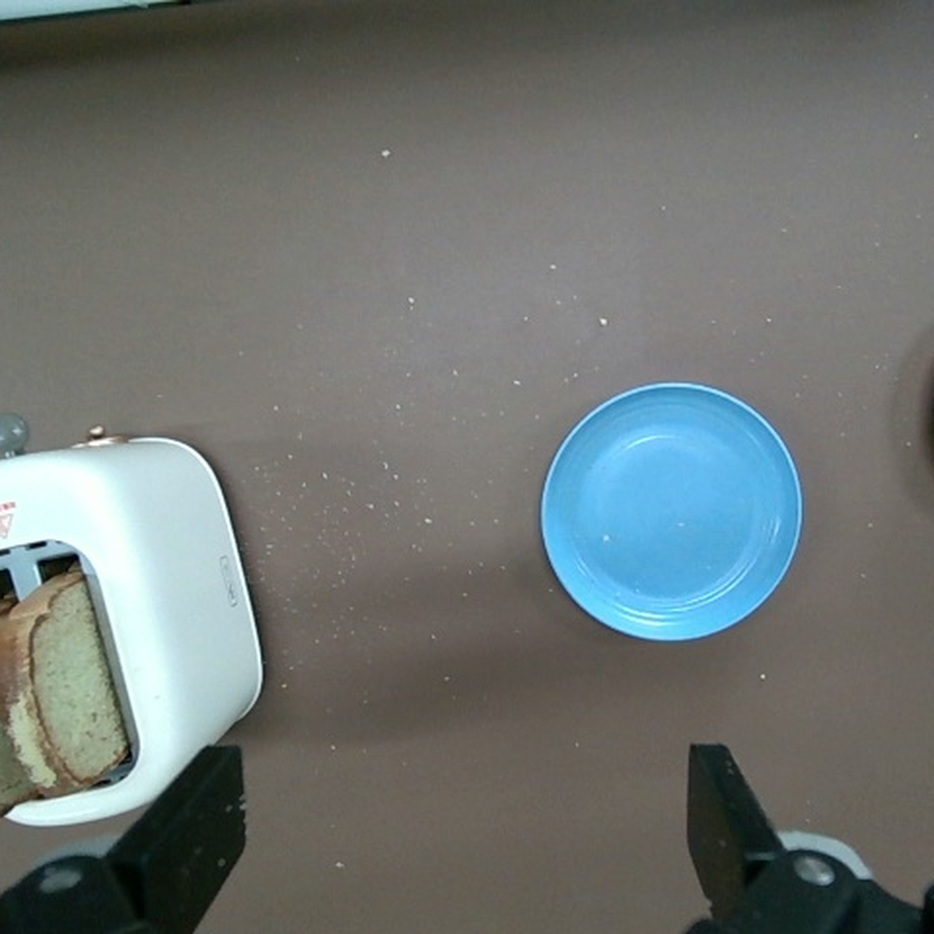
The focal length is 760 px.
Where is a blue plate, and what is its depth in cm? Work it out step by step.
Position in the image: (672, 510)
Edge pixels: (543, 511), (800, 511)
Apparent size = 800 − 543 = 257 px
Physical size ≈ 19.5 cm
Depth = focal length × physical size / apparent size = 760 × 19.5 / 257 = 57.7 cm
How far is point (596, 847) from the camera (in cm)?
62.0
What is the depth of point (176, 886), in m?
0.121
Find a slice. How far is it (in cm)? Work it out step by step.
Position in the image: (57, 701)
Edge pixels: (29, 597), (81, 786)
Apparent size = √((81 − 29)² + (786 − 597)²) = 196 px
Physical size ≈ 10.3 cm
Depth = focal length × physical size / apparent size = 760 × 10.3 / 196 = 39.9 cm
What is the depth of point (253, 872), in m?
0.617
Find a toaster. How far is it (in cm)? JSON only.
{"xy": [131, 506], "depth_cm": 44.9}
